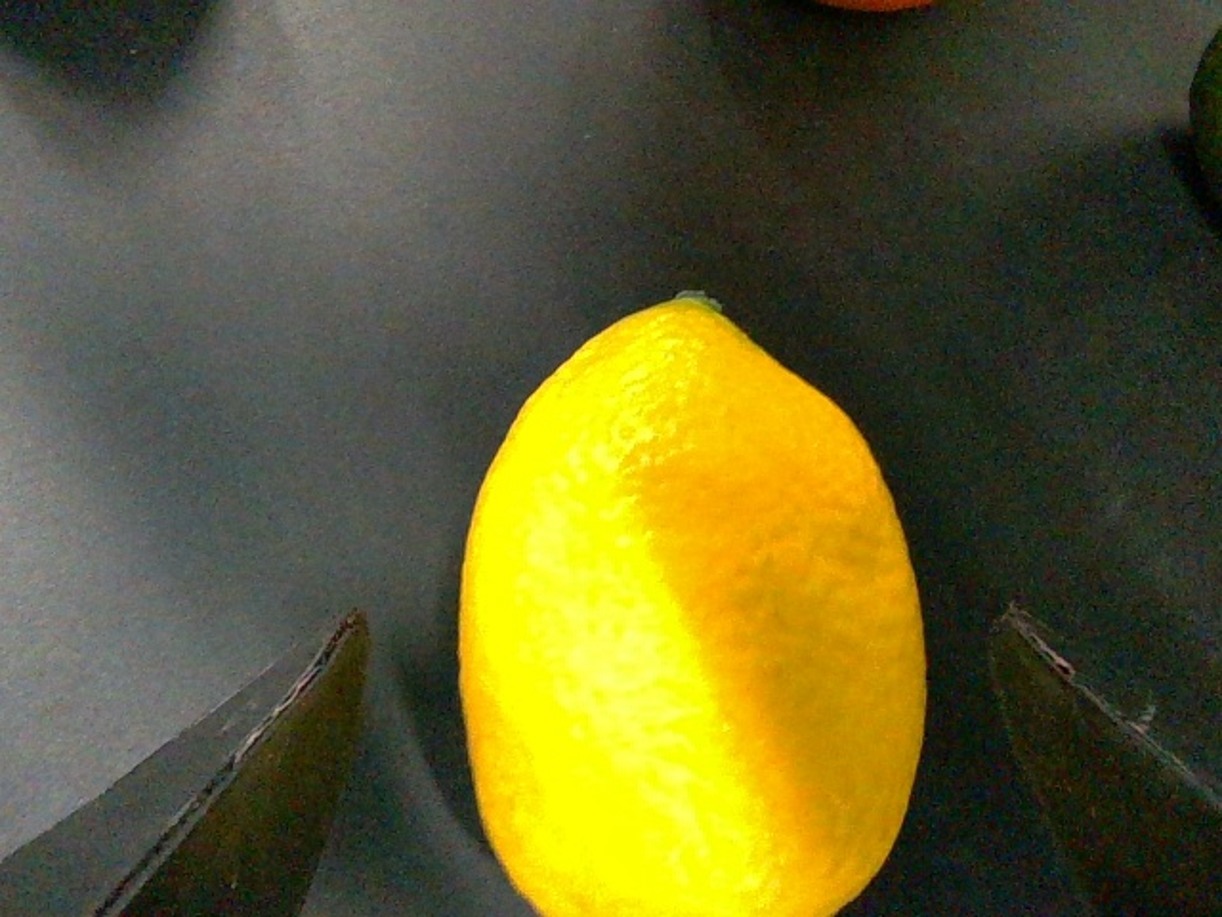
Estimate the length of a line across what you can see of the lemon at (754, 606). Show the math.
Real span ≈ 5.5 cm
Endpoints: (463, 606), (917, 606)
Span in pixels = 917 − 463 = 454 px
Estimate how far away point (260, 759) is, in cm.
7.4
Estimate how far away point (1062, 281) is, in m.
0.168
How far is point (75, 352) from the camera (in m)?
0.133
